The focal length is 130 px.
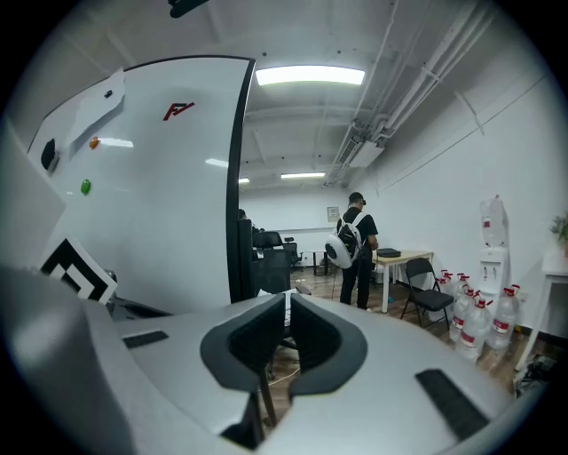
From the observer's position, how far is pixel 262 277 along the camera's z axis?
58.06 inches

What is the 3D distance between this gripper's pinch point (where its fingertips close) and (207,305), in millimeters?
156

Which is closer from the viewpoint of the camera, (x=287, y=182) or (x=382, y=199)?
(x=382, y=199)

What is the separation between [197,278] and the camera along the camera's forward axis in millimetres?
179

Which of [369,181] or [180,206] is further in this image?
[369,181]

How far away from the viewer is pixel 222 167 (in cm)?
21.1

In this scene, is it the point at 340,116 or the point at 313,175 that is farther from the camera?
the point at 313,175

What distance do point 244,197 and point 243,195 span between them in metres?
0.083

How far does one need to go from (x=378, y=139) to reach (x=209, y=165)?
3.346m

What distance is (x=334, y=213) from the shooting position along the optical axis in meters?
4.830

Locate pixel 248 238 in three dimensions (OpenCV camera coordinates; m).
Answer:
(-0.059, 0.017, 0.203)

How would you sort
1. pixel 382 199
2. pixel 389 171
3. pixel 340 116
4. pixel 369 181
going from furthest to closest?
pixel 369 181 → pixel 382 199 → pixel 389 171 → pixel 340 116

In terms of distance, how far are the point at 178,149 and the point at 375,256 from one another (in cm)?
252.0

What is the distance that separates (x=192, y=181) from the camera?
19.1cm

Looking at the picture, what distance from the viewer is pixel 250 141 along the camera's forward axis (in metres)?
2.946

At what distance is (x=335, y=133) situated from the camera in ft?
8.775

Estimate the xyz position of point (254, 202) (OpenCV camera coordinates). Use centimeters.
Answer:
(-122.6, -97.9, 494.4)

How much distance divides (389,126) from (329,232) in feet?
12.247

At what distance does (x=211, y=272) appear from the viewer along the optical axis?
0.618 feet

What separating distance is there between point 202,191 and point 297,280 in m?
3.855

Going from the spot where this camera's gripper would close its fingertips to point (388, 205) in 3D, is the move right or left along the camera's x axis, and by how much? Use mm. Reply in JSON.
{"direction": "right", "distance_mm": 2423}

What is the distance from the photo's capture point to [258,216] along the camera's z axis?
4906 millimetres

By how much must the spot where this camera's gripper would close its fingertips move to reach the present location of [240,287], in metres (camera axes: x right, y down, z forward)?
(-0.067, 0.042, 0.091)

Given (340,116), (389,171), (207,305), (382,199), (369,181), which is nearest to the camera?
(207,305)

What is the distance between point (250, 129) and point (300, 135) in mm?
1179

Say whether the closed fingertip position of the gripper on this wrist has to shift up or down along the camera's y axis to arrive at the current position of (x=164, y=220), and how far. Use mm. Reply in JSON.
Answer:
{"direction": "up", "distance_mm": 64}

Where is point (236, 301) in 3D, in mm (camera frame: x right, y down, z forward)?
(-81, 119, 194)
